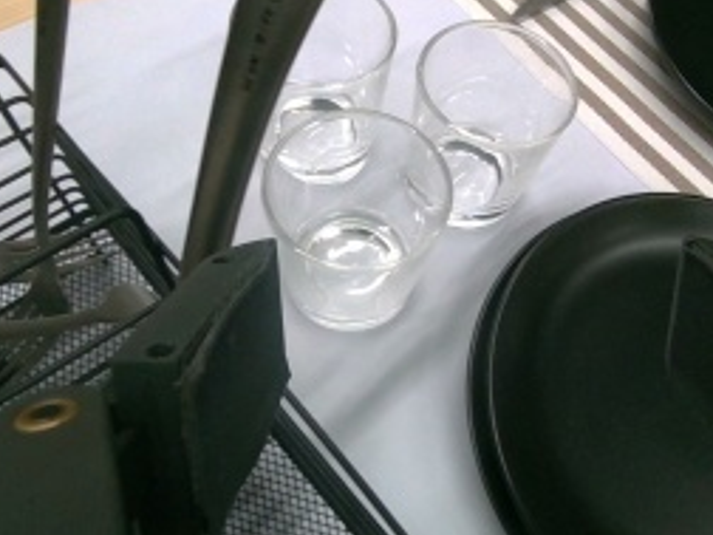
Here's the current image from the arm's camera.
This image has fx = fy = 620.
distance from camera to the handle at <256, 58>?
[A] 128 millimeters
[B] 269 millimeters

[A] 128 millimeters

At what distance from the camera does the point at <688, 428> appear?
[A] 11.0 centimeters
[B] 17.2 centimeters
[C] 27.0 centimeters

[C] 27.0 centimeters

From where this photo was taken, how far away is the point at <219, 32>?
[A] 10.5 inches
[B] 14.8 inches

[B] 14.8 inches

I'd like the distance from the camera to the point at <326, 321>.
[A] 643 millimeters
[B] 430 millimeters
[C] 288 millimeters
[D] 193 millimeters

[C] 288 millimeters

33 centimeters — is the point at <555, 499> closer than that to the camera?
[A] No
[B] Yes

[B] Yes

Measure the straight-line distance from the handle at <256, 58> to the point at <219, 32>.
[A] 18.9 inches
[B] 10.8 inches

[B] 10.8 inches

